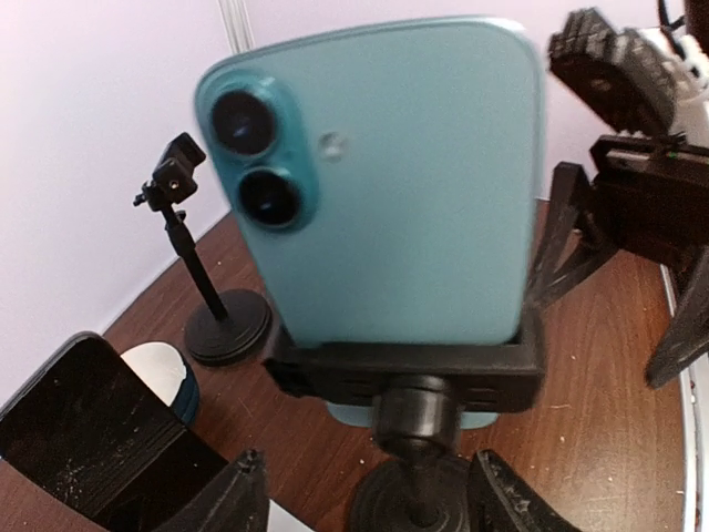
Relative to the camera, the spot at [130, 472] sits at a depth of 13.1 centimetres.
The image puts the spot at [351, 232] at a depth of 8.0 centimetres.
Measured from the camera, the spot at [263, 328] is 39.8 centimetres away.
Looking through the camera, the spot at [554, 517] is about 5.6 centimetres away.
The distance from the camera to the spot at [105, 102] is 42.2 centimetres.
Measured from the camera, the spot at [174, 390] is 28.5 centimetres away.
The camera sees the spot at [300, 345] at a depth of 10.6 centimetres.
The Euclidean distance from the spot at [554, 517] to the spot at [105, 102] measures 63.8 centimetres.
